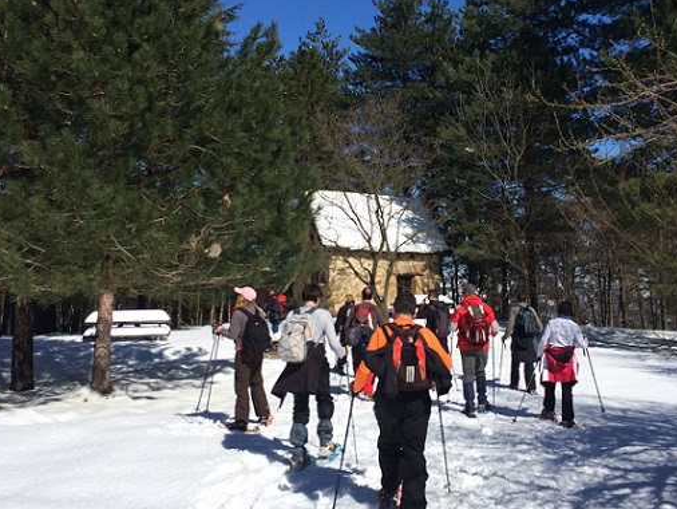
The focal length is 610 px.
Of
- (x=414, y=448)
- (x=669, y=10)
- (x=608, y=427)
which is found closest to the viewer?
(x=414, y=448)

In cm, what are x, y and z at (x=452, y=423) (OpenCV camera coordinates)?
(154, 226, 823)

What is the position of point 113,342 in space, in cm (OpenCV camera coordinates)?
(-714, 277, 2023)

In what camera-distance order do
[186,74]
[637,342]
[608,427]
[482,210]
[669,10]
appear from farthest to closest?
[482,210] > [637,342] > [669,10] > [186,74] > [608,427]

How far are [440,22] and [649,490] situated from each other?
33.7 m

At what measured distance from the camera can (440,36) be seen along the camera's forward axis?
34169mm

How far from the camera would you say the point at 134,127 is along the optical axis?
9.29 m

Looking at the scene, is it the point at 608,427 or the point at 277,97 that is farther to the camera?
the point at 277,97

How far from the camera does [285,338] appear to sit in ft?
20.1

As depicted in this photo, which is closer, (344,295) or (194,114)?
(194,114)

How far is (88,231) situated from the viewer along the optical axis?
8877 mm

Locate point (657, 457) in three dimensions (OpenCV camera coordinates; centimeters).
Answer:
(320, 203, 605)

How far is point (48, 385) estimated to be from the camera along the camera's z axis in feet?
42.4

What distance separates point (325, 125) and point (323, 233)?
506 centimetres

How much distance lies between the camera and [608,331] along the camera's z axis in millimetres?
22309

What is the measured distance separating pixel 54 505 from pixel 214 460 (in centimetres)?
162

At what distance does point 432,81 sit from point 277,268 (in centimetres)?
2511

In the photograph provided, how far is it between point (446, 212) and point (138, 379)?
19.7m

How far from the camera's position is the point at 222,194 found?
10.6 m

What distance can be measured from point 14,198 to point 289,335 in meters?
5.02

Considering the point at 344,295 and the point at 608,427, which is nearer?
the point at 608,427

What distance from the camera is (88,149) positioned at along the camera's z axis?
9.30m

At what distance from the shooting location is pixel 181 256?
10548 mm
